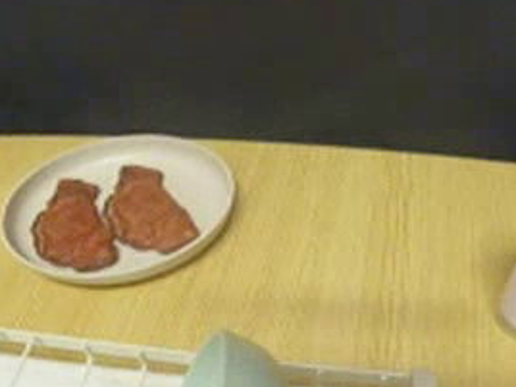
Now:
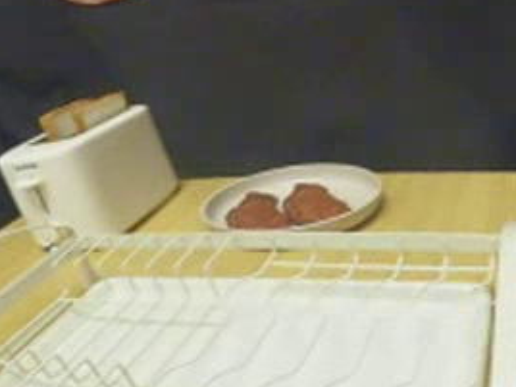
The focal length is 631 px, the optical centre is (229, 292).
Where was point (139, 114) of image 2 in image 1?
out of view
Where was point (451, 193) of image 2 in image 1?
[324, 185]
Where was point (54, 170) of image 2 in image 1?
out of view
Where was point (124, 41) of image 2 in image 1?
out of view
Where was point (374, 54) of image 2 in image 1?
out of view
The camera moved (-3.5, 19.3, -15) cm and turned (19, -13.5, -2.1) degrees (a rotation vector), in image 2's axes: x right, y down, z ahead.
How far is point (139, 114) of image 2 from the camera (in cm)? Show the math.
In image 1: out of view, so can't triangulate
Depth ≈ 72.5 cm
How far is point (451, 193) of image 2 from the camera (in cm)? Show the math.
In image 1: (324, 185)
Lens distortion: too large to triangulate
Depth ≈ 63.3 cm
